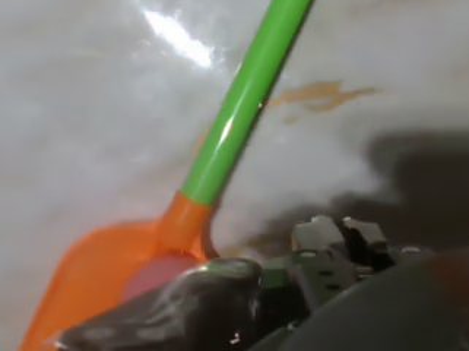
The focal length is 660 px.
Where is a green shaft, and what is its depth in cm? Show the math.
Location: (260, 66)
Endpoints: (245, 56), (278, 72)
Apparent size = sqrt((278 - 245)^2 + (72 - 56)^2) = 37 px
Actual size: about 2.0 cm
Depth = focal length * actual size / apparent size = 660 * 2.0 / 37 = 35.7 cm
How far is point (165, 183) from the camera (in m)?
0.388
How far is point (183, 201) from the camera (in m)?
0.364
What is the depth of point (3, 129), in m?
0.392
